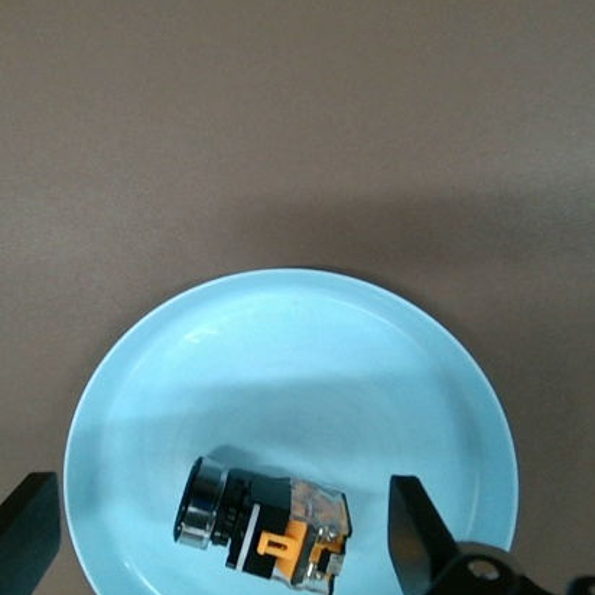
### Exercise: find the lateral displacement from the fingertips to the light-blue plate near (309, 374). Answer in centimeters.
3.2 to the right

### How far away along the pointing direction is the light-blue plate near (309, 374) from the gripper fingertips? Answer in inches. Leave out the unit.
3.0

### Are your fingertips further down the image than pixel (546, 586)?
no

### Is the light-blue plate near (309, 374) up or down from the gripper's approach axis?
up

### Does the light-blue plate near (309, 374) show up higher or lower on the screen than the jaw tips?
higher

